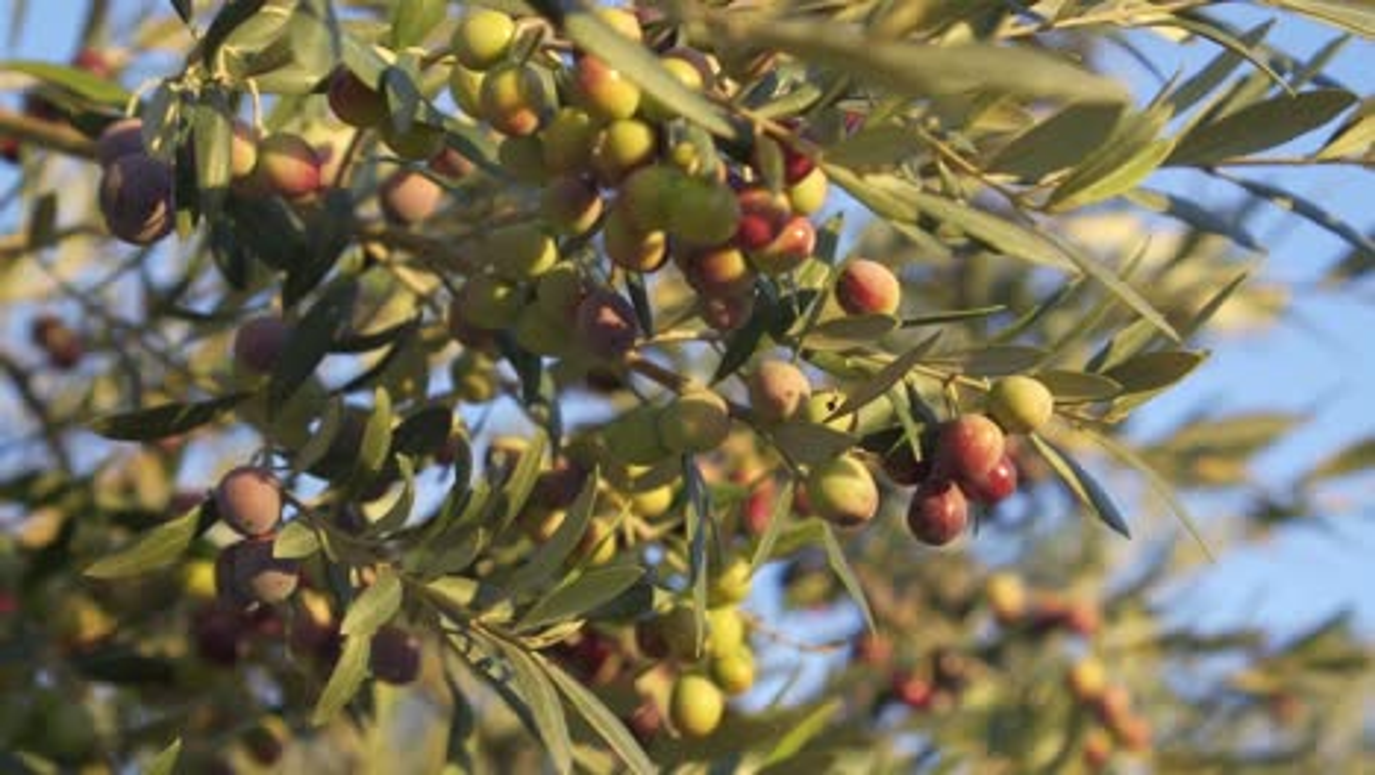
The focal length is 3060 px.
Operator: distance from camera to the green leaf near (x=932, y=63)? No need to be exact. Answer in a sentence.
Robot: Its depth is about 47 cm.
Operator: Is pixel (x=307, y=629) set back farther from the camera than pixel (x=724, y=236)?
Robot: Yes.
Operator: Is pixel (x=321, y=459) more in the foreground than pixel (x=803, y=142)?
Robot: No.
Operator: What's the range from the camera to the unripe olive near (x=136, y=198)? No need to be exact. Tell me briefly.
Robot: Approximately 63 cm.
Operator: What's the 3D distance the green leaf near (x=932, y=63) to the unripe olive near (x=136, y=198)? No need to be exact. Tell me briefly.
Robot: roughly 22 cm
